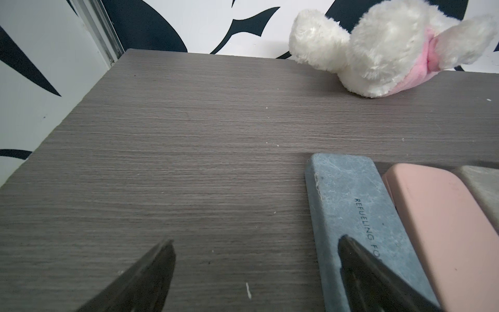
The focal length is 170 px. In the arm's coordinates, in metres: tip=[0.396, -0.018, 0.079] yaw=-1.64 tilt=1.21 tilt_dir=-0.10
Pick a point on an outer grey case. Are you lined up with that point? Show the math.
Outer grey case: pixel (352, 208)
Where the gripper would land if lowered straight down: (248, 272)
Offset right in the image ≈ 0.085 m
Offset up in the image ≈ 0.038 m
Image right, in the arm's axes = (cos(yaw), sin(yaw)) = (cos(-1.64), sin(-1.64)) = (-0.069, -0.998)
Image up, in the arm's axes = (-sin(yaw), cos(yaw)) = (0.998, -0.069)
Move = offset right × image right + offset up × image up = 0.085 × (-0.069, -0.998) + 0.038 × (0.998, -0.069) = (0.032, -0.087) m
Goal = tip + move = (0.396, -0.018) + (0.032, -0.087) = (0.428, -0.105) m
Length of the move = √(0.032² + (-0.087)²) = 0.093 m
Lined up (within 0.02 m)? 0.093 ≥ 0.02, so no
